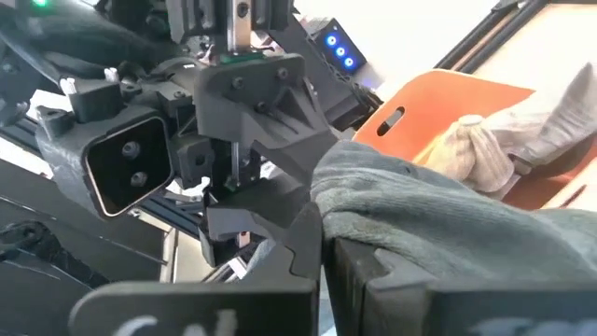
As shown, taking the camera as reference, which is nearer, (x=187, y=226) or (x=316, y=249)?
(x=316, y=249)

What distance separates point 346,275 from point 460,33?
29.00 inches

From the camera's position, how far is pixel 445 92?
0.465 metres

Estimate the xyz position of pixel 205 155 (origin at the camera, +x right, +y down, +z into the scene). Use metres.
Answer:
(-0.051, -0.006, 0.169)

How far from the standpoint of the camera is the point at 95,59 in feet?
0.577

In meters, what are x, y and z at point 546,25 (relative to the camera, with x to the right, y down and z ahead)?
(0.418, -0.236, 0.507)

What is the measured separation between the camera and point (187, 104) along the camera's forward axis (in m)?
0.160

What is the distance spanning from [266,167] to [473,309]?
0.557ft

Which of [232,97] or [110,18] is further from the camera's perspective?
[110,18]

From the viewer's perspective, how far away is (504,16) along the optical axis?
570 millimetres

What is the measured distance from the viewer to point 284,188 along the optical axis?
180 mm

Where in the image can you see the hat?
(373, 229)

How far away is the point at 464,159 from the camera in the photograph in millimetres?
242

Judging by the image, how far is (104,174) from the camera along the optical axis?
0.144 m

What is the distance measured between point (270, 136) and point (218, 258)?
0.359ft

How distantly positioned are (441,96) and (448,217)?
0.431m

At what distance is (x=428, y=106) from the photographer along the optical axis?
0.493 m

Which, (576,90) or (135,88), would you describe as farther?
(576,90)
